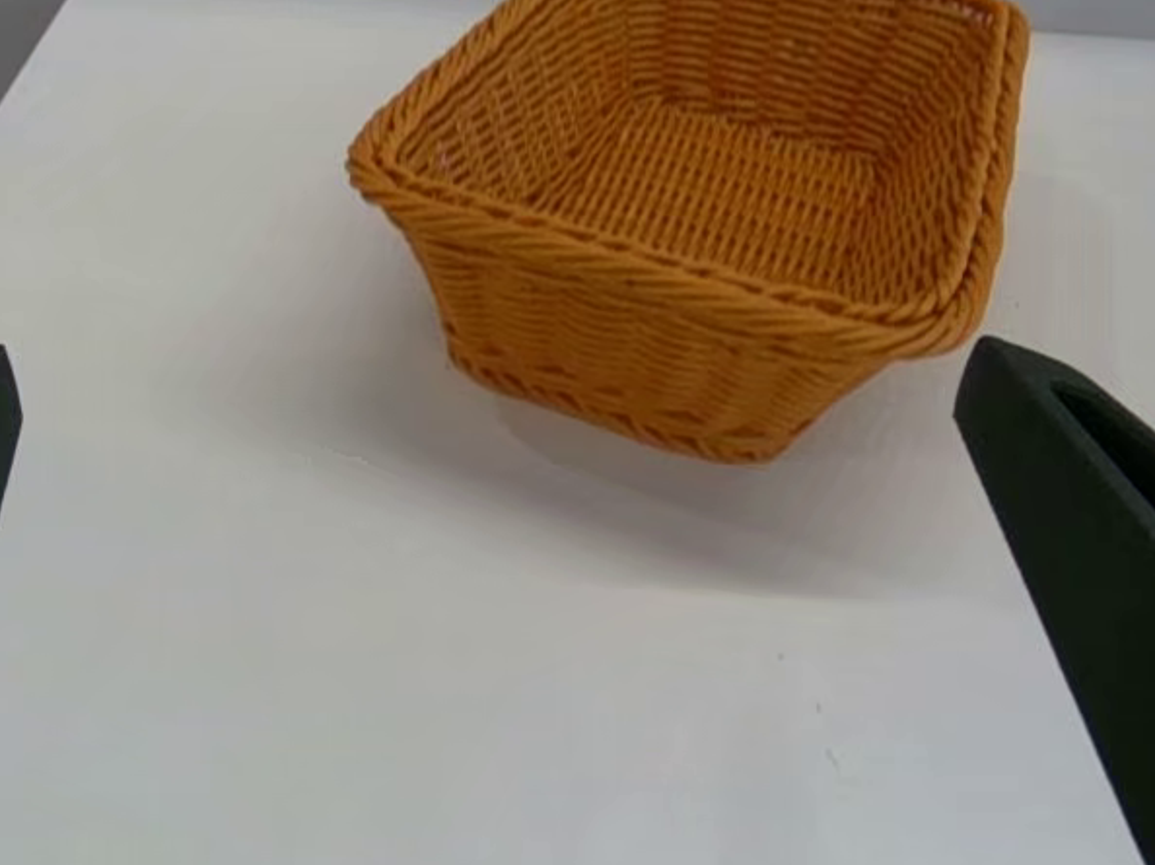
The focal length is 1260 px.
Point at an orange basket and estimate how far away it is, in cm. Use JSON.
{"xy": [685, 172], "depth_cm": 57.4}
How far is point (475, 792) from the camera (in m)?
0.327
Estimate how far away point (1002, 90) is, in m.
0.467
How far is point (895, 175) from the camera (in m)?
0.541
